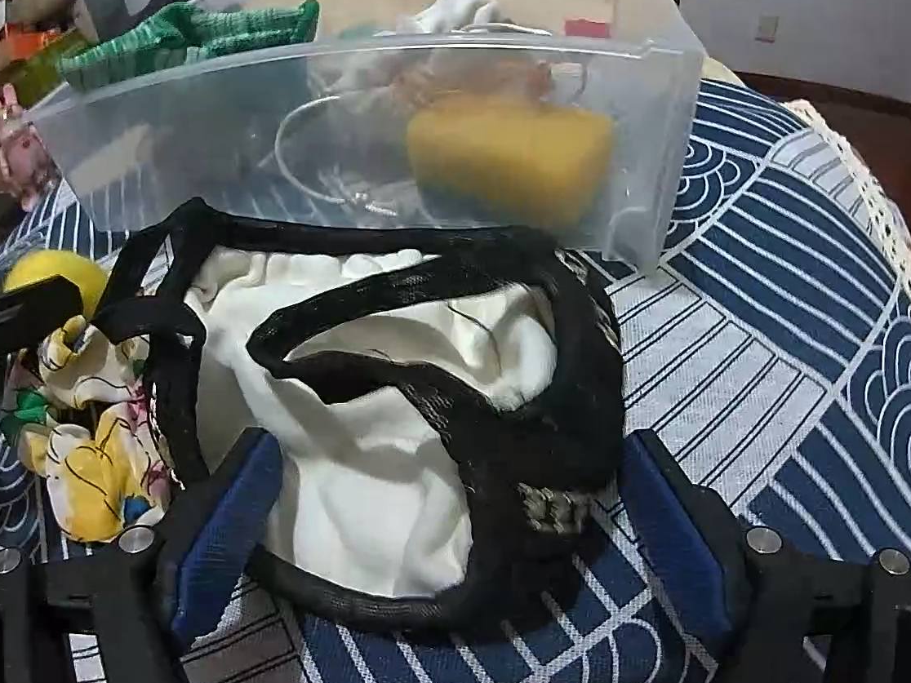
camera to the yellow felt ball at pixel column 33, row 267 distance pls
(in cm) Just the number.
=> 12.9
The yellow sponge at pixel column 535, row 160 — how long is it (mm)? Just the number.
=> 55
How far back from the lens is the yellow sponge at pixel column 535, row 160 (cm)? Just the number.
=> 13.2
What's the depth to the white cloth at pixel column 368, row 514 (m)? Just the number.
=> 0.094
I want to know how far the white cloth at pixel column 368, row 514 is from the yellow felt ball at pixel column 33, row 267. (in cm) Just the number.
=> 14.1
